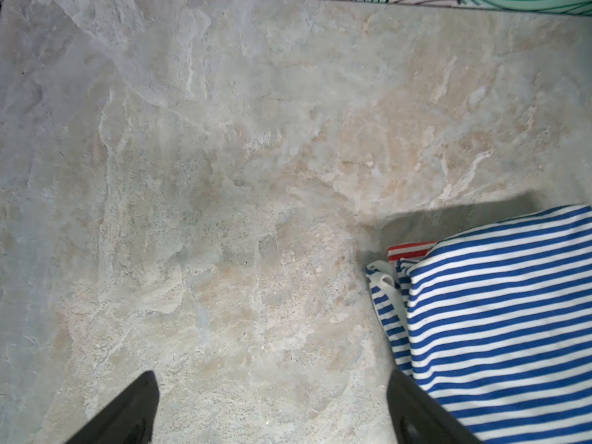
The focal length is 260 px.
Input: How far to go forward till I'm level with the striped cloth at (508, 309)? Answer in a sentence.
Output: The striped cloth lies ahead of the gripper tips, along the gripper axis, by 103 mm.
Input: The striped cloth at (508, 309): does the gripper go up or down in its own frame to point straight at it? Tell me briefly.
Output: The gripper should go down.
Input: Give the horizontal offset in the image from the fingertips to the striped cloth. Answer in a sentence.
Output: In the left-right direction, the striped cloth is displaced from the claw by 200 mm right.
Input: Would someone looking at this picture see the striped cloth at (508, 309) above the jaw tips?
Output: Yes.
